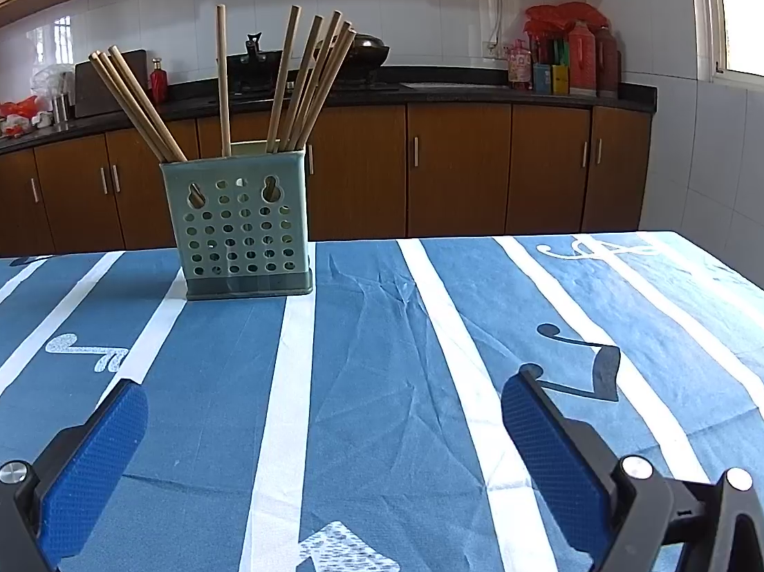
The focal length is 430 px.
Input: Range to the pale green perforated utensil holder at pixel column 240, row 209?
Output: From the lens, the pale green perforated utensil holder at pixel column 240, row 209 is about 395 mm away.
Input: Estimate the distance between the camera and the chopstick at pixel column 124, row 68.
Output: In this image, the depth of the chopstick at pixel column 124, row 68 is roughly 301 mm.
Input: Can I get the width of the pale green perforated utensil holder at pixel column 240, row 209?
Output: The pale green perforated utensil holder at pixel column 240, row 209 is roughly 132 mm across.
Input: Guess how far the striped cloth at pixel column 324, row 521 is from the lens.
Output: The depth of the striped cloth at pixel column 324, row 521 is 201 mm.
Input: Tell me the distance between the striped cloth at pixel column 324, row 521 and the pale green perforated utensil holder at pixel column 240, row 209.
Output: Taking depth into account, the striped cloth at pixel column 324, row 521 and the pale green perforated utensil holder at pixel column 240, row 209 are 282 mm apart.
